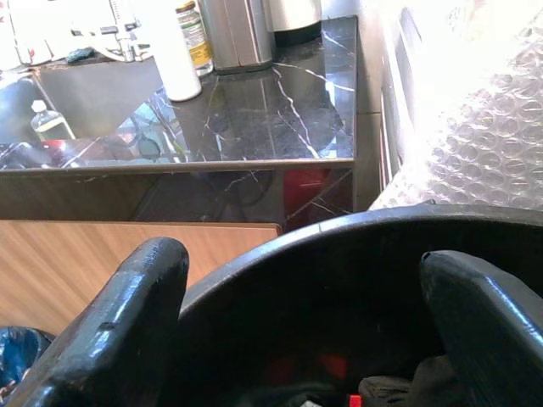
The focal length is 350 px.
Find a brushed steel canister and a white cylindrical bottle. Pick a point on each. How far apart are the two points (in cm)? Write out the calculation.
Brushed steel canister: at (237, 35), depth ≈ 58.3 cm
White cylindrical bottle: at (174, 60), depth ≈ 53.6 cm
Difference across the image ≈ 11.2 cm
Depth difference = 58.3 − 53.6 = 4.7 cm
Straight-line distance = √(difference across the image² + depth difference²) = √(11.2² + 4.7²) = 12.1 cm
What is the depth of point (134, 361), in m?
0.06
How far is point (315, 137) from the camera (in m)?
0.40
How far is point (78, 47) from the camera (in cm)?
90.8
